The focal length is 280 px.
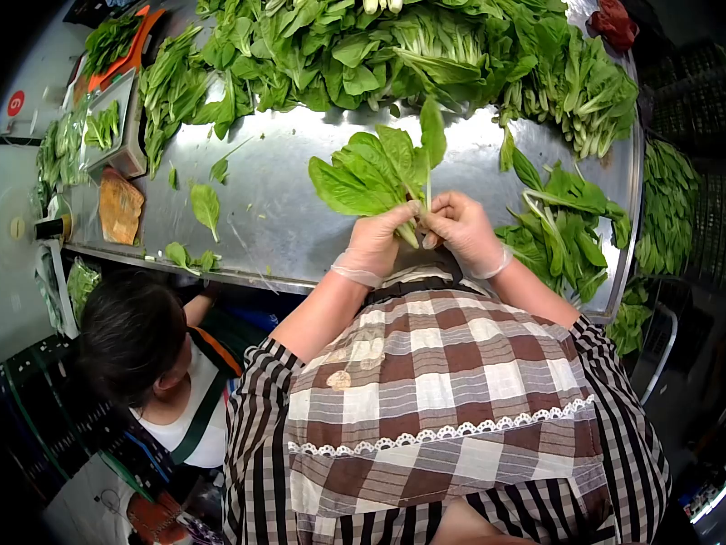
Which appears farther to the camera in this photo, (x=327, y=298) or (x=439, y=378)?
(x=327, y=298)

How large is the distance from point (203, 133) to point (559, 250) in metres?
0.79

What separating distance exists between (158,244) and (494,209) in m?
0.82

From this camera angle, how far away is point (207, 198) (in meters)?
0.54

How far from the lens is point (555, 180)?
16.41 inches

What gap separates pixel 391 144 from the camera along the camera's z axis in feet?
1.03

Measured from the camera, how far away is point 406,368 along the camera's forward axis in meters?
0.22

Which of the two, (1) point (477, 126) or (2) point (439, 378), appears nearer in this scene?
(2) point (439, 378)

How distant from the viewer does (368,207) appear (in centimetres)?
38.2

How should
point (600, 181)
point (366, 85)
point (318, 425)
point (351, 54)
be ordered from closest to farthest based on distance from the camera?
point (318, 425), point (351, 54), point (366, 85), point (600, 181)

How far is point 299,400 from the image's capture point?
21.3 cm

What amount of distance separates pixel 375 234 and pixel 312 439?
25.4cm

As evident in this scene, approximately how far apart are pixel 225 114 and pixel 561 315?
70.0 cm

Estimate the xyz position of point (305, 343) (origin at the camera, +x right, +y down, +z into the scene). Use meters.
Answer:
(-0.071, 0.087, 0.331)

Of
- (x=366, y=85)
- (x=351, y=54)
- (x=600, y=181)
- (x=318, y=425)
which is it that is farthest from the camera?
(x=600, y=181)

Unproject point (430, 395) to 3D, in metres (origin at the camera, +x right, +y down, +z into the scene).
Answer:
(0.050, 0.094, 0.193)

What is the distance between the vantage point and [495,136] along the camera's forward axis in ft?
1.42

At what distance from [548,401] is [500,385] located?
4.3 centimetres

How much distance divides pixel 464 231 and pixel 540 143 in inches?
11.89

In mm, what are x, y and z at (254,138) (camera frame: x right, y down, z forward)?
(-233, -277, 502)

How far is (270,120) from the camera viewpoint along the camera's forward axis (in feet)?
1.65

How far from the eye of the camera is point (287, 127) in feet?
1.62

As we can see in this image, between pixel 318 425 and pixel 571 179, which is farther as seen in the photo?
pixel 571 179
